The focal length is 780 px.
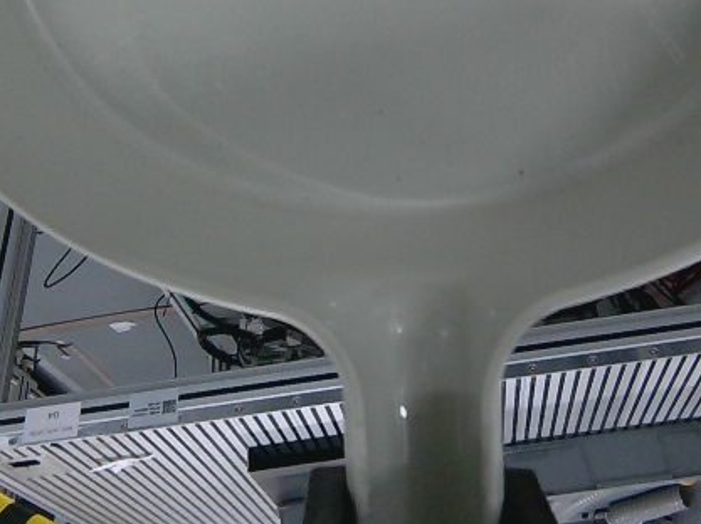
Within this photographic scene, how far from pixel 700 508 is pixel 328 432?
2.432 feet

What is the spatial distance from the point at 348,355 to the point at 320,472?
0.094 feet

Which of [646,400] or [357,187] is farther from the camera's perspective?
[646,400]

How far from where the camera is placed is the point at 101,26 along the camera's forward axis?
198 millimetres

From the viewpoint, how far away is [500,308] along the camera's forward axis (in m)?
0.148

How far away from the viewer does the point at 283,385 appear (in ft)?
3.438

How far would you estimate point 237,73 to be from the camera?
0.205 metres

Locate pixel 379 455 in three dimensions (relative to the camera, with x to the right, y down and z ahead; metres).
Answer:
(0.005, 0.035, 0.141)

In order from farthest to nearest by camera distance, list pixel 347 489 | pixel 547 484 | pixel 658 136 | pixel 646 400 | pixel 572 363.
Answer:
1. pixel 547 484
2. pixel 646 400
3. pixel 572 363
4. pixel 658 136
5. pixel 347 489

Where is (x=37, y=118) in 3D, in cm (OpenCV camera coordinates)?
(-7.0, -3.2, 17.5)

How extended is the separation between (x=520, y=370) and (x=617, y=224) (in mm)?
877

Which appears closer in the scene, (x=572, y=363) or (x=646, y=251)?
(x=646, y=251)

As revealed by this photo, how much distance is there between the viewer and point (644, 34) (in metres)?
0.194

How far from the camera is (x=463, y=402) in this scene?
0.468 feet

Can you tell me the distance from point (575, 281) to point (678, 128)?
0.062 meters

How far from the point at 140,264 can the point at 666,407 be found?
114.1 cm

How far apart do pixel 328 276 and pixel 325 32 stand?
0.075 m

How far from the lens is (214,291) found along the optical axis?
0.154 metres

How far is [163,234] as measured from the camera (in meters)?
0.168

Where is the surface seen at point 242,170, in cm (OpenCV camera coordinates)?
(-2.8, -2.4, 20.4)

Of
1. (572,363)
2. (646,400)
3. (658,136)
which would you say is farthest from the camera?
(646,400)

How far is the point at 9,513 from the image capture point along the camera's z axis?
45.50 inches
